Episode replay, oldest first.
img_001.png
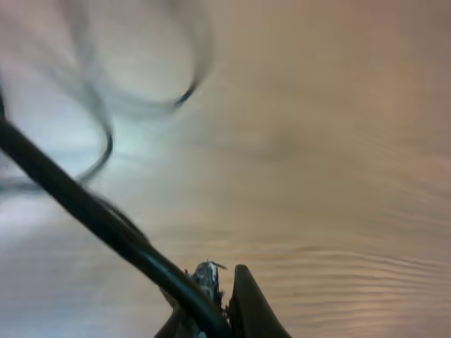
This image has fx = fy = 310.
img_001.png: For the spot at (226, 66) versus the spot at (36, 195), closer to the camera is the spot at (36, 195).
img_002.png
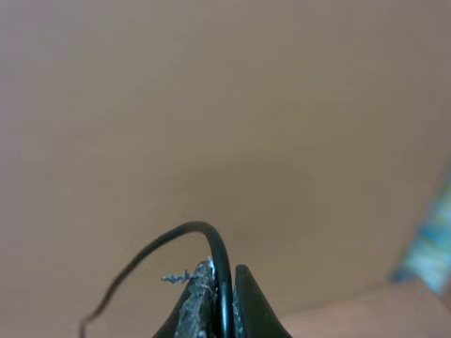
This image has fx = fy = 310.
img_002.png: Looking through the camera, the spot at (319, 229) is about 0.430 m away.
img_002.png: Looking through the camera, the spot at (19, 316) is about 0.385 m away.
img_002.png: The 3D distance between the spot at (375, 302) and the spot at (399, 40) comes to 0.470 m.
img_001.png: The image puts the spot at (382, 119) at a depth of 0.412 m.
